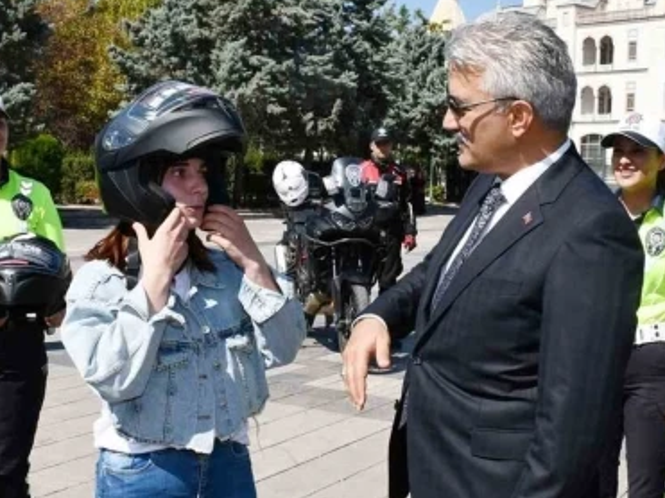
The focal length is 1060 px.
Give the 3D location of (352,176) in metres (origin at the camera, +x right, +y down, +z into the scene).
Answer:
(0.19, -0.72, 10.47)

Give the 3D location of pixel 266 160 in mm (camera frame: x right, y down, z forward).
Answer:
(-2572, -3436, 41023)

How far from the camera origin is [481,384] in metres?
2.42

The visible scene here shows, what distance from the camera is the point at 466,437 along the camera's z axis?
8.01 feet

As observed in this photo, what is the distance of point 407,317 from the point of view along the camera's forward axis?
2.89 metres

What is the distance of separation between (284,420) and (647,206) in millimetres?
4072

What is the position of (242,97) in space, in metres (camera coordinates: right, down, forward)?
(-3.01, -5.08, 35.50)

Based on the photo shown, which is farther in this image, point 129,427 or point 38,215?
point 38,215

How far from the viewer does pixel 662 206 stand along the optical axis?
172 inches

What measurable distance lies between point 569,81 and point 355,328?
84 centimetres

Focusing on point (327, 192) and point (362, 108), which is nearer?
point (327, 192)

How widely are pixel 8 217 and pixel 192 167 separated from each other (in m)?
1.92

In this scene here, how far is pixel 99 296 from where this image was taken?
2652mm

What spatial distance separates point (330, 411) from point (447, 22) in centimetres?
6839

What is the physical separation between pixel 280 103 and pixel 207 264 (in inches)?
1346

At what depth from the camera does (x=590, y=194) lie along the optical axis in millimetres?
2400

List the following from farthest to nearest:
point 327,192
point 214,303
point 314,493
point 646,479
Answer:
point 327,192 > point 314,493 > point 646,479 > point 214,303

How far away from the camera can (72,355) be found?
8.62 ft

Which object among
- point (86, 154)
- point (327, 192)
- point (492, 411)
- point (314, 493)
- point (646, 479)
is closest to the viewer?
point (492, 411)

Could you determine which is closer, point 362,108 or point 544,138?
point 544,138

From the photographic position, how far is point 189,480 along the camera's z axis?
8.87ft

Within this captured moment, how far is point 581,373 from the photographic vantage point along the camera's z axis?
2.24 metres

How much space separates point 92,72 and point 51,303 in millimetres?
38902
